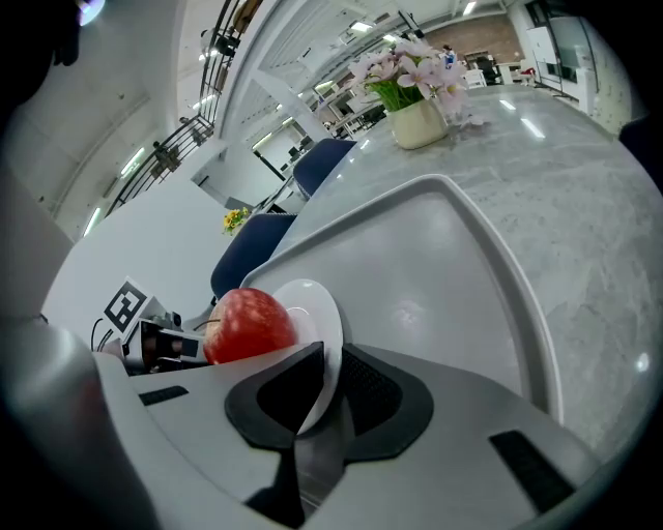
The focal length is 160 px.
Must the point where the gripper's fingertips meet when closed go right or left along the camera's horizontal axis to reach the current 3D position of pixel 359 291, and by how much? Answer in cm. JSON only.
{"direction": "right", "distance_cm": 3.2}

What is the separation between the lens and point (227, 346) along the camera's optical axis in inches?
4.30

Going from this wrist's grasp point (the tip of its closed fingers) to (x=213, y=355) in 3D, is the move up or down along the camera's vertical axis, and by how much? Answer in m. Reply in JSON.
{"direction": "down", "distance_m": 0.023}

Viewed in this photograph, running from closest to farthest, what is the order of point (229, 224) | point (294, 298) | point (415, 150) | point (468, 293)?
1. point (468, 293)
2. point (294, 298)
3. point (415, 150)
4. point (229, 224)

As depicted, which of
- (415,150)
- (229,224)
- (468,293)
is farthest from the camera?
(229,224)

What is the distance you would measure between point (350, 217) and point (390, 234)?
0.187 feet

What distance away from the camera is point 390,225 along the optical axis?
0.155m

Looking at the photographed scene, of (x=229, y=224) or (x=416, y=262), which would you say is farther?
(x=229, y=224)

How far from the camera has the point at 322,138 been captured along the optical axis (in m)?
2.183

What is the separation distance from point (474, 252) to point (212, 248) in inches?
111.58

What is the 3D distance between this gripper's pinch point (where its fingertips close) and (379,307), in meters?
0.052

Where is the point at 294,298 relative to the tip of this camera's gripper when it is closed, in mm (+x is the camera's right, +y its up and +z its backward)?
(-32, 23, -49)

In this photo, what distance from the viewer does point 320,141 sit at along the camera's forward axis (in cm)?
56.4

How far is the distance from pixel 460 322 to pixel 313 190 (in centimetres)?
54.3

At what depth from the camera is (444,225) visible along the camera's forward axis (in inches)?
4.48

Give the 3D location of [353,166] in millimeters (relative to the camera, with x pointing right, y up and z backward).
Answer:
(54, 268, -361)

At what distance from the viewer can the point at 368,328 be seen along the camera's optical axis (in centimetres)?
11.9

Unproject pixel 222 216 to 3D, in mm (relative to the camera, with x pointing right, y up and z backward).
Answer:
(-1829, 872, -2210)

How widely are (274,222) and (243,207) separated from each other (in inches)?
31.94

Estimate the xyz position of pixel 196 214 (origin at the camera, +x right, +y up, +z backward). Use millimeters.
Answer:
(-2106, 845, -1895)

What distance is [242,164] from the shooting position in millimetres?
4051

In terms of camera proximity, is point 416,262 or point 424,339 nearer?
point 424,339

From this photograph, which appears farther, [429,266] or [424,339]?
[429,266]

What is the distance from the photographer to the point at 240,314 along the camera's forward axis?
11.8cm

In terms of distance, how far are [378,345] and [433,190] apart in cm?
15.3

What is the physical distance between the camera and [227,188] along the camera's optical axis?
3859 mm

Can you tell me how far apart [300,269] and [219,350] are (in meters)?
0.141
